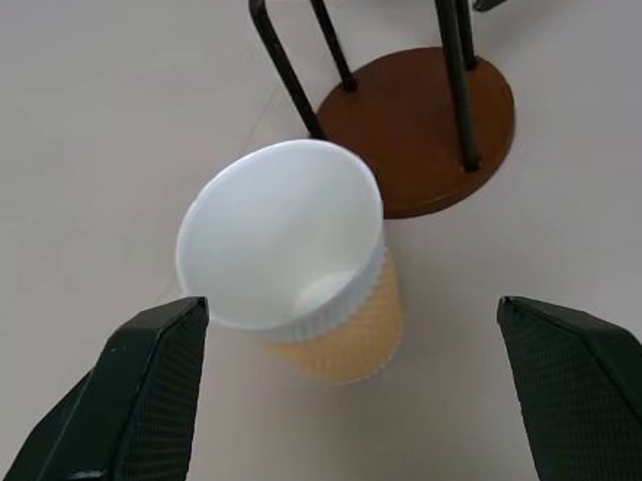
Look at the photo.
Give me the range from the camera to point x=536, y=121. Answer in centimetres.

about 28.0 cm

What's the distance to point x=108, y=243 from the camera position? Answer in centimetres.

about 33.5 cm

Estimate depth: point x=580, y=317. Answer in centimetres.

about 8.7 cm

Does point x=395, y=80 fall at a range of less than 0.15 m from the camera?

no

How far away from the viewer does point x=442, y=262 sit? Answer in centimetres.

about 25.8 cm

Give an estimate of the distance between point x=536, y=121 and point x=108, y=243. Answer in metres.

about 0.242 m

